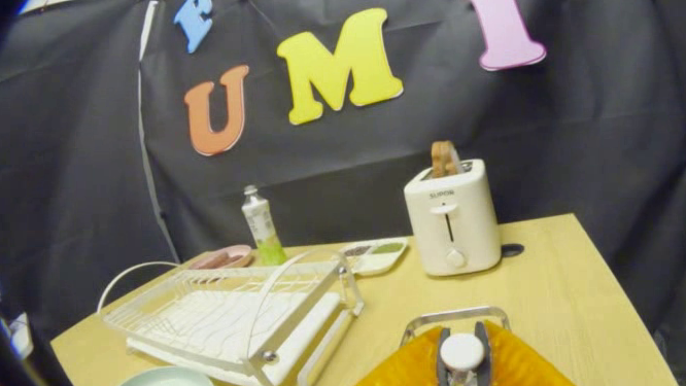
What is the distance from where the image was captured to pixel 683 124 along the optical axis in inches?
17.82

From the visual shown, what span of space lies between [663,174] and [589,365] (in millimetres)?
682

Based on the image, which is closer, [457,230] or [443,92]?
[457,230]

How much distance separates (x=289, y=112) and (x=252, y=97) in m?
0.160

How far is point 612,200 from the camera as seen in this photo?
598mm

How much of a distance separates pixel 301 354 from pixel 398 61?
75.7cm

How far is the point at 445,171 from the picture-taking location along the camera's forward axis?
50.6cm

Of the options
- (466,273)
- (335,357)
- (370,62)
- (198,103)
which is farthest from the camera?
(198,103)

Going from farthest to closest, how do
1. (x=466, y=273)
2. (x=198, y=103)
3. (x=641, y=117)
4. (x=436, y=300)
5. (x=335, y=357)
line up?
(x=198, y=103), (x=641, y=117), (x=466, y=273), (x=436, y=300), (x=335, y=357)

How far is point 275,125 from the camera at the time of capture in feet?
3.115

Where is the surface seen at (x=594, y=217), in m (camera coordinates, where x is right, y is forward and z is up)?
(0.596, 0.629, -0.070)

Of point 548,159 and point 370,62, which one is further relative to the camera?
point 370,62

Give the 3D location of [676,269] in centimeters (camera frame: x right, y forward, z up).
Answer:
(84.9, 51.8, -24.6)

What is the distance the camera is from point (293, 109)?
0.918m

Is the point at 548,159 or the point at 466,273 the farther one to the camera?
the point at 548,159

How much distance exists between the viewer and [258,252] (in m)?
0.924

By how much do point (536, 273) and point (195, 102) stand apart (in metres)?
1.174

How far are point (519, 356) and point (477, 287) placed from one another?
1.093 feet

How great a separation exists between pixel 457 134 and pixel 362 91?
0.282 metres

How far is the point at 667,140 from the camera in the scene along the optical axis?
19.08 inches

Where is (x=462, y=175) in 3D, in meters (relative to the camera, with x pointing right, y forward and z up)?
(0.169, 0.448, 0.029)

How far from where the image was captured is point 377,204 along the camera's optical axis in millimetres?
861

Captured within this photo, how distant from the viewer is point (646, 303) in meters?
0.576
